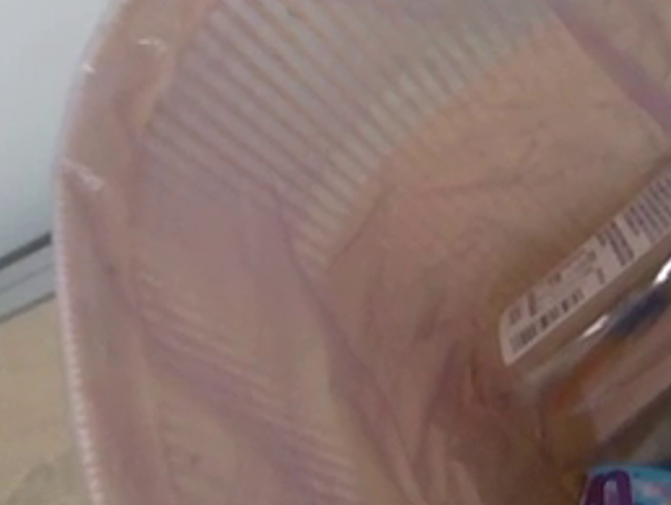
Along the camera's viewing axis, the spot at pixel (6, 175) is 72cm out.
The spot at pixel (191, 311) lies at roughly 24cm from the camera.
The spot at pixel (669, 115) is at a depth of 34cm.
From where the picture was taken, the spot at pixel (183, 503) is about 20cm away.
The z-distance from the camera to the spot at pixel (237, 199) is 26cm.
In this image, the depth of the spot at pixel (342, 84) is roughly 28cm.
